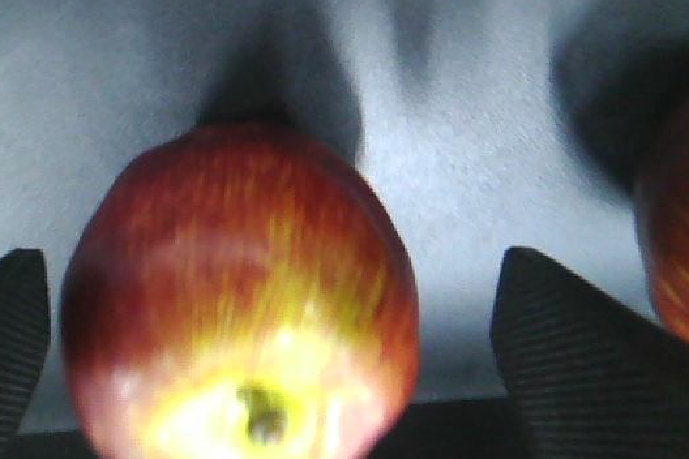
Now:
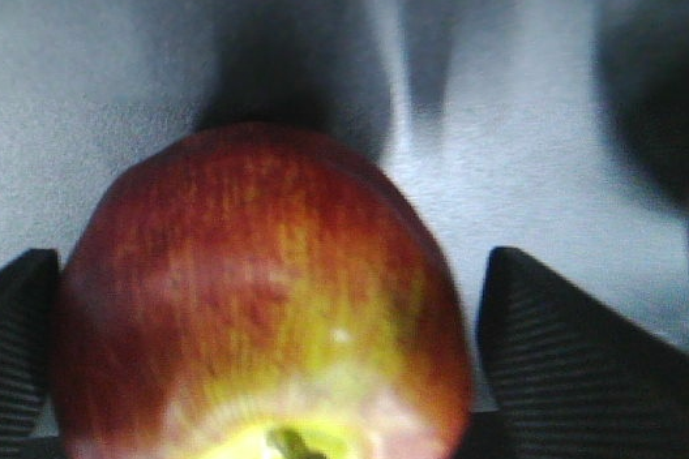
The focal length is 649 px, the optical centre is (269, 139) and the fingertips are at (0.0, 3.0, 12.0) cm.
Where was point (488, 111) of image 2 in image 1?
[460, 113]
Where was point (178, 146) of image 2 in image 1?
[189, 138]
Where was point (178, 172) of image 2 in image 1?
[190, 161]
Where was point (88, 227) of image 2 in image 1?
[106, 200]
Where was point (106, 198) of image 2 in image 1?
[124, 176]
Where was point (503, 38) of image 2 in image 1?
[470, 48]
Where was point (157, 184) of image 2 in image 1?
[171, 169]
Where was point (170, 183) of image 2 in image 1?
[182, 169]
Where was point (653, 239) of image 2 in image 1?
[609, 229]
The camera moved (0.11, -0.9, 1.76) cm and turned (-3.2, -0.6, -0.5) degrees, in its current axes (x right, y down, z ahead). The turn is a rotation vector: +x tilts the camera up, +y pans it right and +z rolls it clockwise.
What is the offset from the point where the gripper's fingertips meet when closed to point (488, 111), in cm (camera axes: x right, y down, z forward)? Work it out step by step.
Match in image 1: (460, 113)
Lens distortion: small
Without the rotation = (460, 113) rotated by (3.2, 0.6, 0.5) degrees = (469, 78)
Disparity in y = 78 − 111 = -33 px
Pixels from centre = 78 − 139 = -61 px
Depth = (focal length × move down − pixels from centre × move ahead) ÷ disparity = (649 × (-0.9) − (-61) × 1.76) ÷ (-33) = (-584.1 − (-107.36)) ÷ (-33) = -476.74 ÷ (-33) = 14.4 cm
Right of the camera = (x − centre x) × depth ÷ focal length = (488 − 269) × 14.4 ÷ 649 = 4.9 cm
Down from the camera = (y − centre y) × depth ÷ focal length = (111 − 139) × 14.4 ÷ 649 = -0.6 cm
From the fingertips = (right, down, depth) − fingertips = (4.9, -0.6, 14.4) − (0.0, 3.0, 12.0) = (4.9, -3.6, 2.4) cm
Between the fingers? no
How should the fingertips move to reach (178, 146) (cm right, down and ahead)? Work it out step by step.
Match in image 1: (189, 138)
Lens distortion: small
Without the rotation = (189, 138) rotated by (3.2, 0.6, 0.5) degrees = (196, 101)
Disparity in y = 101 − 146 = -45 px
Pixels from centre = 101 − 139 = -38 px
Depth = (focal length × move down − pixels from centre × move ahead) ÷ disparity = (649 × (-0.9) − (-38) × 1.76) ÷ (-45) = (-584.1 − (-66.88)) ÷ (-45) = -517.22 ÷ (-45) = 11.5 cm
Right of the camera = (x − centre x) × depth ÷ focal length = (178 − 269) × 11.5 ÷ 649 = -1.6 cm
Down from the camera = (y − centre y) × depth ÷ focal length = (146 − 139) × 11.5 ÷ 649 = 0.1 cm
From the fingertips = (right, down, depth) − fingertips = (-1.6, 0.1, 11.5) − (0.0, 3.0, 12.0) = (-1.6, -2.9, -0.5) cm
Between the fingers? no
